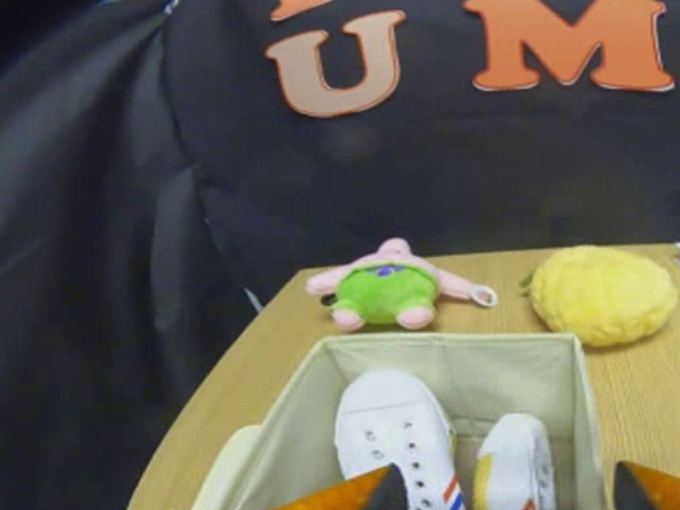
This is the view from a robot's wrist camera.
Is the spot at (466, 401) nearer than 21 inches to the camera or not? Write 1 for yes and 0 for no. 1
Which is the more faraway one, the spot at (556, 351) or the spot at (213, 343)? the spot at (213, 343)
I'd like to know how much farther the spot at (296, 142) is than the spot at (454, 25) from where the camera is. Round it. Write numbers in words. nine inches
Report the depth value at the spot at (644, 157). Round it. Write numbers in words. twenty-six inches
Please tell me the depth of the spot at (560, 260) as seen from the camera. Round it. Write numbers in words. eighteen inches
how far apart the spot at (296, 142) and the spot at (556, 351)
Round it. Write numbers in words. thirty-two inches
